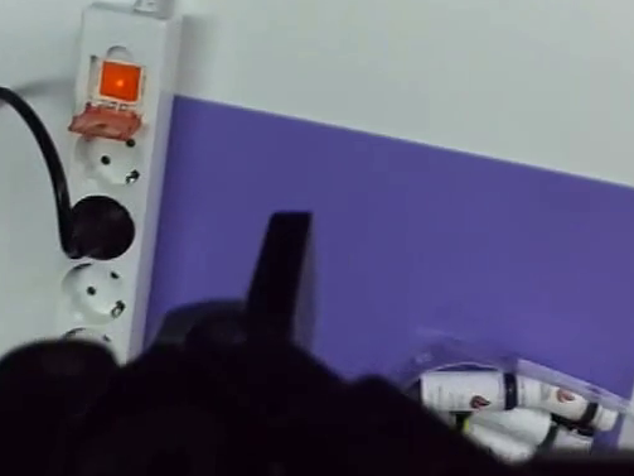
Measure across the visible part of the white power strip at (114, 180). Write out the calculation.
Physical span ≈ 5.3 cm
Edges: (68, 176), (161, 186)
Apparent span = √((161 - 68)² + (186 - 176)²) = 94 px
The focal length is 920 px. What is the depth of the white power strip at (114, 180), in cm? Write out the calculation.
Distance = focal length × physical span / apparent span = 920 × 5.3 / 94 = 51.9 cm
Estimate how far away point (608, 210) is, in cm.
58.1
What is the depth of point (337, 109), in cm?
56.2
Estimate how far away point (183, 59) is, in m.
0.553
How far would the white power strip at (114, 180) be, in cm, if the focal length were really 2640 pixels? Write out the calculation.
Distance = focal length × physical span / apparent span = 2640 × 5.3 / 94 = 148.9 cm
